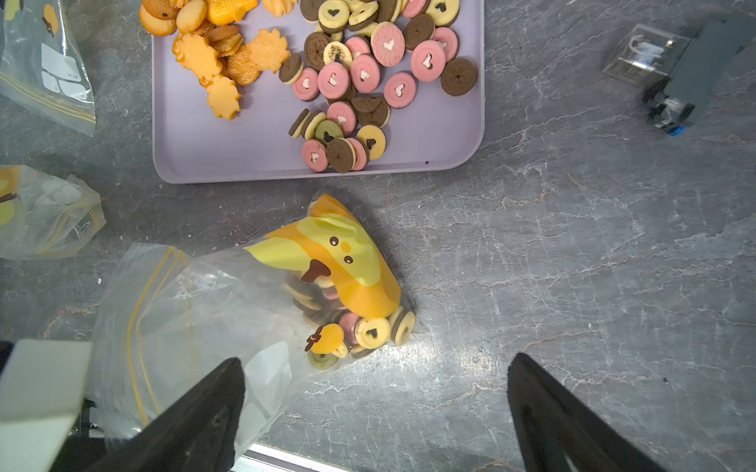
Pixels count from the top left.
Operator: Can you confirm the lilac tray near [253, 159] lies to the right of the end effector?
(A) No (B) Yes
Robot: (A) No
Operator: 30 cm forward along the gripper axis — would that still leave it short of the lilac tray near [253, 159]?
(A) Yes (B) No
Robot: (B) No
